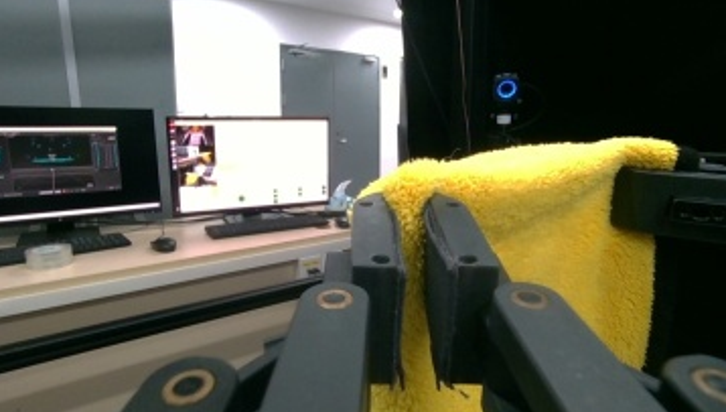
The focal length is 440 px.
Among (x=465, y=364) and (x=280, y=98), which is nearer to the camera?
(x=465, y=364)

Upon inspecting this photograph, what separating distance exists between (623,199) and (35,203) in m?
1.630

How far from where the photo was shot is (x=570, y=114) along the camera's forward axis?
124.9 cm

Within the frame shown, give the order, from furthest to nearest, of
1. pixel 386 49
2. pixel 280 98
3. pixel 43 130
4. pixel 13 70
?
1. pixel 386 49
2. pixel 280 98
3. pixel 13 70
4. pixel 43 130

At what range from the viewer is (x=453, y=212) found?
0.099 m

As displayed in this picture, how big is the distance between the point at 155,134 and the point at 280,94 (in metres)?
3.264

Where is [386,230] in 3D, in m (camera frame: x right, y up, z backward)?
(0.005, -0.005, -0.093)

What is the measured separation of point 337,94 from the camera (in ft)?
16.517

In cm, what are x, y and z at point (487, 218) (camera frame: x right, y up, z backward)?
(3.6, -0.3, -12.8)

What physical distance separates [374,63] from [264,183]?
3964 mm

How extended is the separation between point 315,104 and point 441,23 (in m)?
3.701

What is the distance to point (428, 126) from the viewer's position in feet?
4.459

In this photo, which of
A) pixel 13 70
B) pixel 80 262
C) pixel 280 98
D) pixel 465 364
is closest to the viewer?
pixel 465 364

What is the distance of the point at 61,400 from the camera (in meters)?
1.125

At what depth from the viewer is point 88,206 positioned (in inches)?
56.24

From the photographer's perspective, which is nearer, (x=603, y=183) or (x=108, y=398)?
(x=603, y=183)

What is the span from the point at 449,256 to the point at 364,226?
0.81 inches

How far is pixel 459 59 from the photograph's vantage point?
1330 millimetres

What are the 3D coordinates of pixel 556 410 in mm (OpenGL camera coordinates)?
(22, -24, -51)

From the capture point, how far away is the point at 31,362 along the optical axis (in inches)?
30.82

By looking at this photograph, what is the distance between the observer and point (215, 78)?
422.0 cm

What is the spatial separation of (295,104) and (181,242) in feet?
11.693

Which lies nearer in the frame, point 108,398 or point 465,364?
point 465,364
